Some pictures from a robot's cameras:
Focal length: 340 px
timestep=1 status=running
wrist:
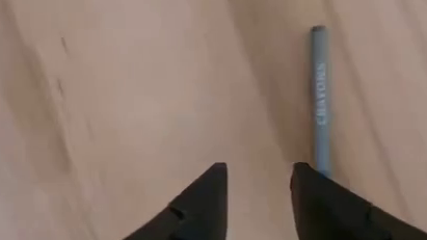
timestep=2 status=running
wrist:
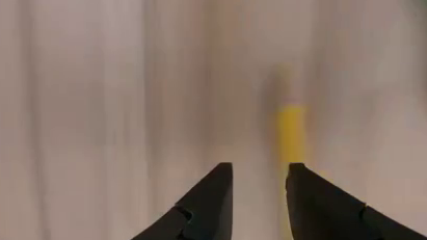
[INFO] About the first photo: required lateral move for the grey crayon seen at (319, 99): right
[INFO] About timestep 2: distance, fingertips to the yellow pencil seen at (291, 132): 0.02 m
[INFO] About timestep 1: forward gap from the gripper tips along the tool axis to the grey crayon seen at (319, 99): 0.08 m
